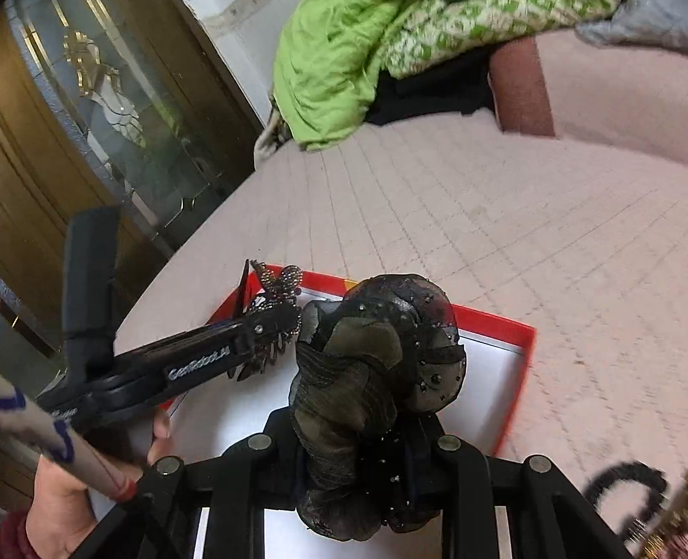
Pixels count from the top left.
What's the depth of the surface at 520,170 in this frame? 0.313m
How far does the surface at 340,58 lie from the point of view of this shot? 0.463m
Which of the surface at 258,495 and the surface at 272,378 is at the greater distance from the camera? the surface at 272,378
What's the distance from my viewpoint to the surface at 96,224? 0.111m
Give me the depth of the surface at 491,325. 0.168m
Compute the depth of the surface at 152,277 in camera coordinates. 0.825m
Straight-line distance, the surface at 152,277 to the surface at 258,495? 0.959m
